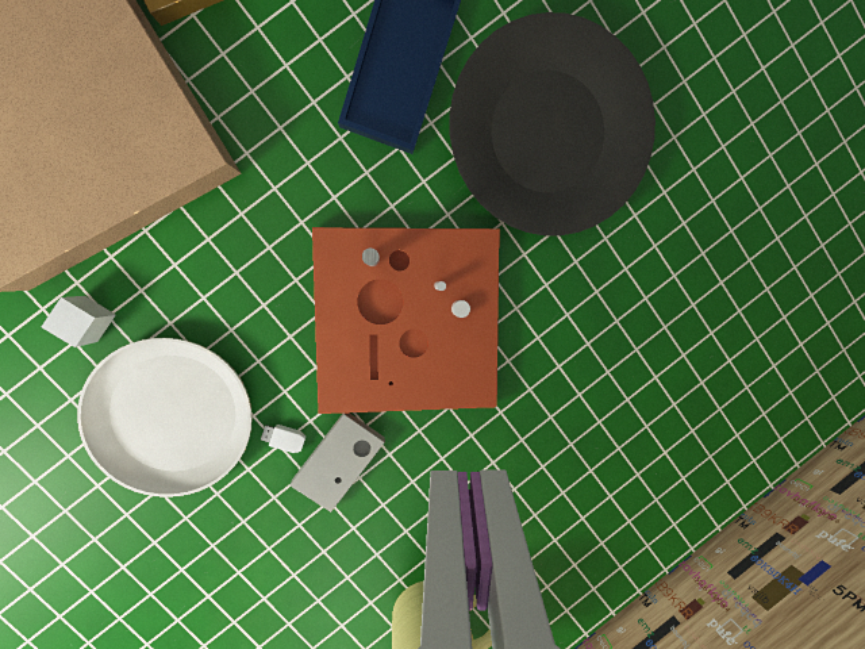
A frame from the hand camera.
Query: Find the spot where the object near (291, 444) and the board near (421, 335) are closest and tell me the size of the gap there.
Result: approximately 28 mm
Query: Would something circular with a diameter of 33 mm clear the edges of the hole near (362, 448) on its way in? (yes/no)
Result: no
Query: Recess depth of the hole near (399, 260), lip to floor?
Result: approximately 10 mm
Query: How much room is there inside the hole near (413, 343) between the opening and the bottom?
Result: approximately 5 mm
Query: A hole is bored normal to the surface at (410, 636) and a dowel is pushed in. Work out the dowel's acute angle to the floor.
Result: approximately 1°
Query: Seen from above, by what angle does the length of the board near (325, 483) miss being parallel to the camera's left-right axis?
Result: approximately 52°
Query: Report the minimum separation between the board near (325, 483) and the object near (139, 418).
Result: approximately 51 mm
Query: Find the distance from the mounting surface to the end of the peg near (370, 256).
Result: approximately 61 mm
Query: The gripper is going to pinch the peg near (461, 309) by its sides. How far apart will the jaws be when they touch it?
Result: approximately 15 mm
